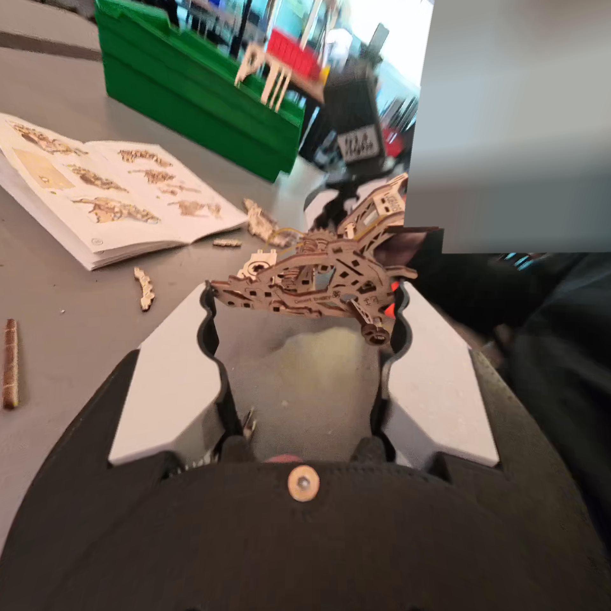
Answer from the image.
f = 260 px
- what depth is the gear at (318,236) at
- 13.5 centimeters
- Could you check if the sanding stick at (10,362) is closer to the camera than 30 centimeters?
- Yes
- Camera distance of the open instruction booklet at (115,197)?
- 22.5 centimeters
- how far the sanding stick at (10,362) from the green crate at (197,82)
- 40.2 centimeters
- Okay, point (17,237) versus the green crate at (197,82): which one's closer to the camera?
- Point (17,237)
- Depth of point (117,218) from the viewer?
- 20.8 centimeters
